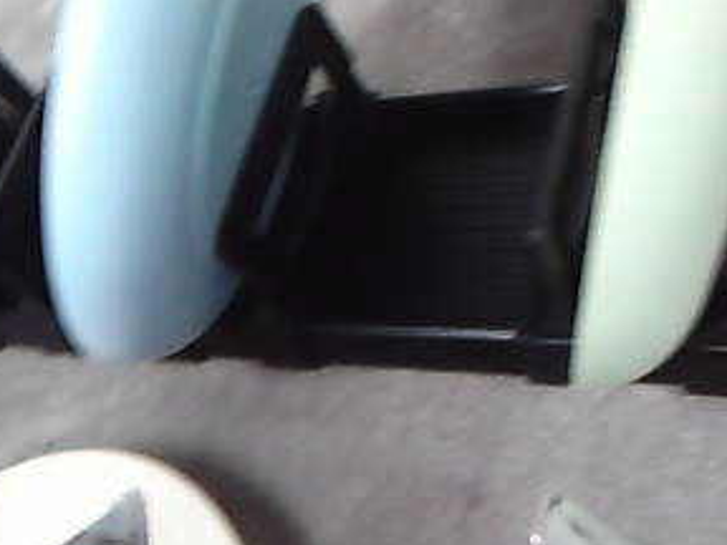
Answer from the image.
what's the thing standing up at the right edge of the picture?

it's a pale green plate.

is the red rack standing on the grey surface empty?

no, and the rack is black

Which is the closer of the two, the rack @ (x=440, y=228) or the light blue plate @ (x=172, y=51)?

light blue plate

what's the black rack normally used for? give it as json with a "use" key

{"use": "holding dishes upright"}

